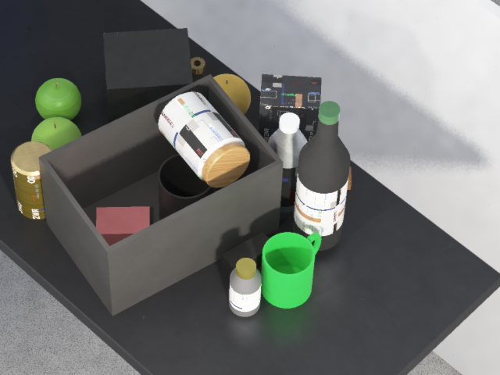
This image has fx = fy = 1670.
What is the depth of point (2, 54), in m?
2.79
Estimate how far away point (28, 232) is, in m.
2.58
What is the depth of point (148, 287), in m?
2.50
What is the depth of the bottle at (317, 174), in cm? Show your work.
Actual size ≈ 7.5 cm
Endpoints: (297, 172), (348, 178)
Size in pixels = √((348 - 297)² + (178 - 172)²) = 51 px
Distance from the camera = focal length · actual size / size in pixels = 1670 · 7.5 / 51 = 245.6 cm
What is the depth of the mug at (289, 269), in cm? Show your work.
Actual size ≈ 11.4 cm
Endpoints: (286, 308), (292, 233)
Size in pixels = √((292 - 286)² + (308 - 233)²) = 75 px
Distance from the camera = focal length · actual size / size in pixels = 1670 · 11.4 / 75 = 253.8 cm
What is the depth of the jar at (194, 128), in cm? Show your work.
Actual size ≈ 15.2 cm
Endpoints: (170, 101), (237, 178)
Size in pixels = √((237 - 170)² + (178 - 101)²) = 102 px
Distance from the camera = focal length · actual size / size in pixels = 1670 · 15.2 / 102 = 248.9 cm
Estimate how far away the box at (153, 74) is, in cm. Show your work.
Actual size ≈ 13.6 cm
Endpoints: (106, 78), (191, 72)
Size in pixels = √((191 - 106)² + (78 - 72)²) = 85 px
Distance from the camera = focal length · actual size / size in pixels = 1670 · 13.6 / 85 = 267.2 cm
